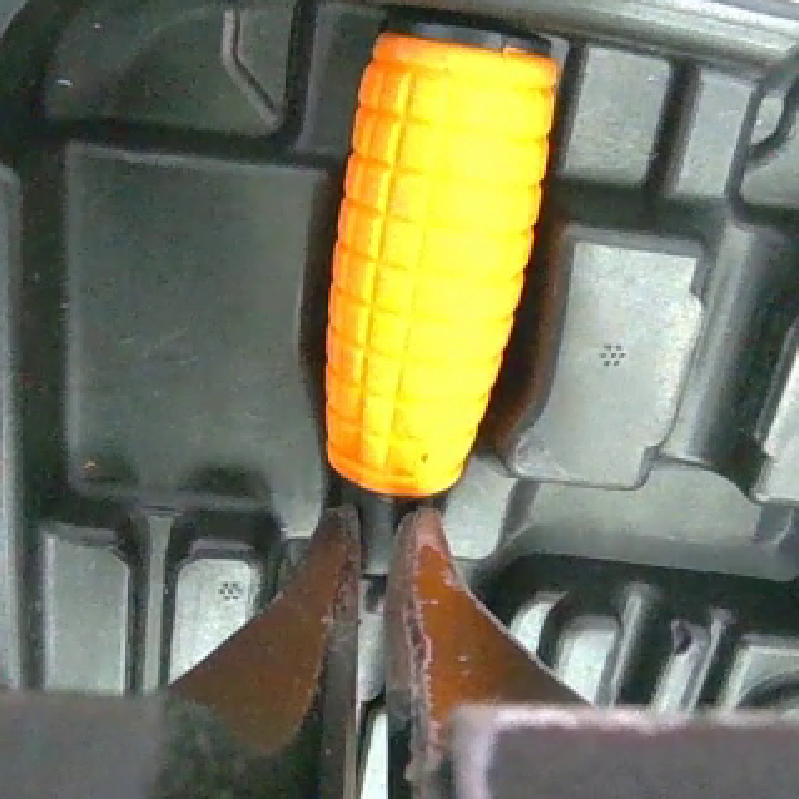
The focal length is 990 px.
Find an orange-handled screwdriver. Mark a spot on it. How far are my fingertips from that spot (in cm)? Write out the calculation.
Where the fingertips would meet: at (372, 532), depth ~ 14.9 cm
Orange-handled screwdriver: at (442, 259), depth ~ 10.7 cm
Forward = object depth - fingertip depth = 10.7 - 14.9 = -4.2 cm
Right of the fingertips ~ 0.8 cm
Down from the fingertips ~ -3.5 cm
Straight-line distance = sqrt(forward**2 + right**2 + down**2) = sqrt((-4.2)**2 + 0.8**2 + (-3.5)**2) = 5.5 cm
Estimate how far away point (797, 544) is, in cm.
15.0
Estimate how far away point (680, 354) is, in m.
0.121
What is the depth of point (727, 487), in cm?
14.2
